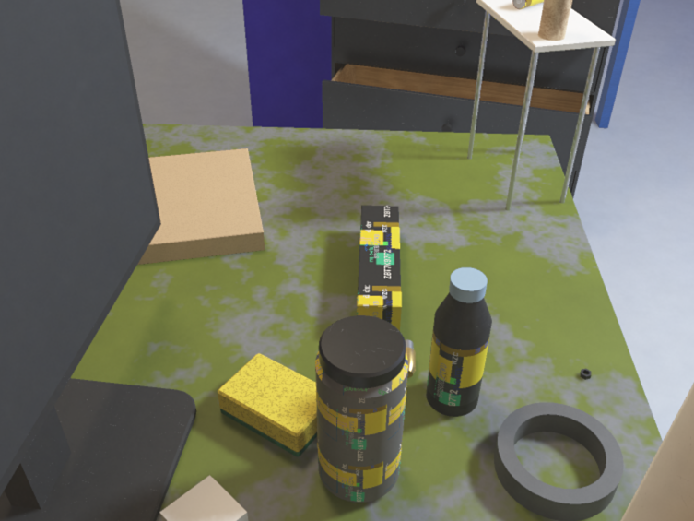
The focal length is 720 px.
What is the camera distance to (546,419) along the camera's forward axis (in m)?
0.634

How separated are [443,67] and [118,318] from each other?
1.364 meters

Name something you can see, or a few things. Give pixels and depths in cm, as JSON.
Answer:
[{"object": "sponge", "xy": [272, 403], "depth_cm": 63.0}, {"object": "box", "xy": [380, 265], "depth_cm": 77.1}]

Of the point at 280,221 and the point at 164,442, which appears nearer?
the point at 164,442

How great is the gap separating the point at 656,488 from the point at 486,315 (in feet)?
1.012

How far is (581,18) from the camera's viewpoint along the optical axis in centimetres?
84.3

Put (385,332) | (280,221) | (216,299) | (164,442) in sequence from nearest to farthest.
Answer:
(385,332) < (164,442) < (216,299) < (280,221)

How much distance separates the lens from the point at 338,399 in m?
0.511

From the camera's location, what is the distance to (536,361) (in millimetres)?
713

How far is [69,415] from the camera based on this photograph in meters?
0.644

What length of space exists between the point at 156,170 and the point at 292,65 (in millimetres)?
1563

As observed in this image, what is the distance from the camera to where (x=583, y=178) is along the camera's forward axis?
2462 mm

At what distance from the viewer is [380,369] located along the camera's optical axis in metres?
0.498

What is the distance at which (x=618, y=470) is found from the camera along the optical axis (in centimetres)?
58.4

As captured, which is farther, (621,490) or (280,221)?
(280,221)

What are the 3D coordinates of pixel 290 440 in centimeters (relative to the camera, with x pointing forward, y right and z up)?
(61.2, -4.8, -15.3)

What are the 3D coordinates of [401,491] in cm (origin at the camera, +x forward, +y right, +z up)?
(59.6, 4.5, -19.2)

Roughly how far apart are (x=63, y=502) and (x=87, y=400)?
106 mm
